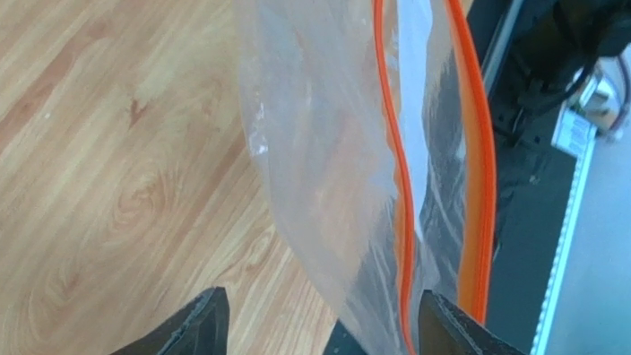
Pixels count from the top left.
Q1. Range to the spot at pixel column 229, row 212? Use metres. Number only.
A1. 0.430

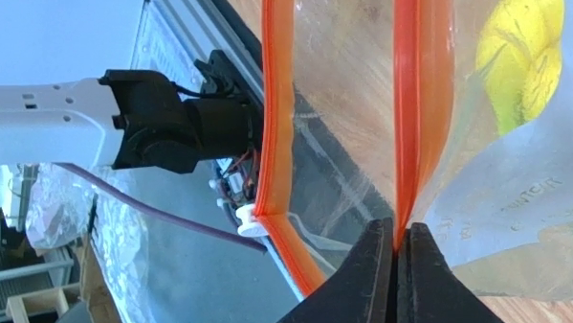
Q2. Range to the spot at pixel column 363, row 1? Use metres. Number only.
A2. 0.503

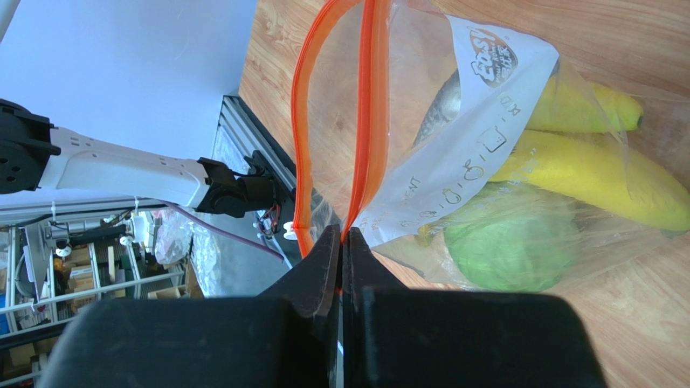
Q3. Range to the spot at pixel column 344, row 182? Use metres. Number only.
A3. 0.503

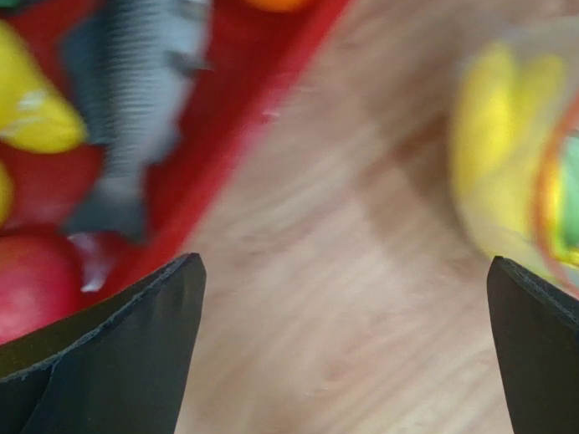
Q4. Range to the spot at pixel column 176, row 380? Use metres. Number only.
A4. 0.129

